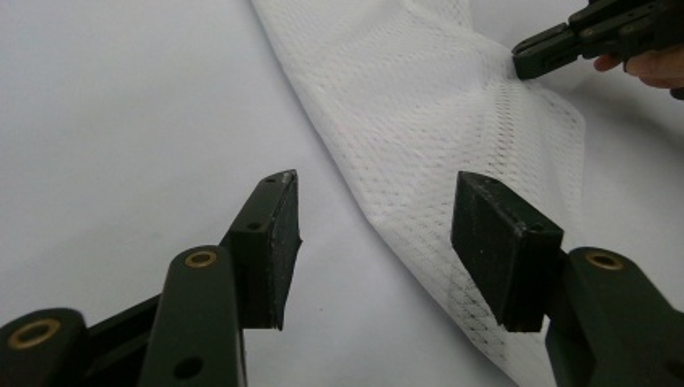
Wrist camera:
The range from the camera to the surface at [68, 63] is 177 millimeters.
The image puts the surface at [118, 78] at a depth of 182 millimeters.
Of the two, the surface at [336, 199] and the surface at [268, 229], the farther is the surface at [336, 199].
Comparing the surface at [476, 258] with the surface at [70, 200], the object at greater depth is the surface at [70, 200].
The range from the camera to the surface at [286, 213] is 93 millimeters.
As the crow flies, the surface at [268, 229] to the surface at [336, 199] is 112 millimeters.
